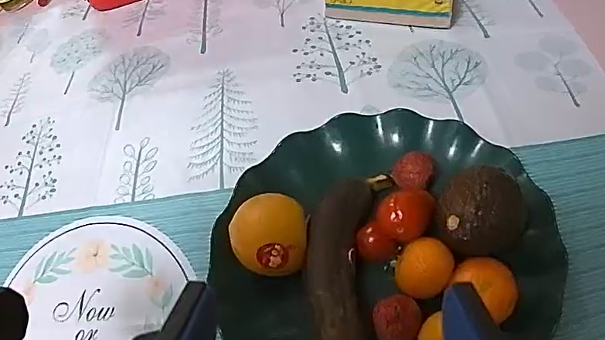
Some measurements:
A point one quarter of the way from the yellow round fruit at (269,226) toward the small red oval tomato at (375,247) lies on which side of the yellow round fruit at (269,226), right or left?
A: left
B: right
B
If the small red oval tomato at (375,247) tows the yellow round fruit at (269,226) behind it, which way is the pair heading in the image, right or left?
A: right
B: left
A
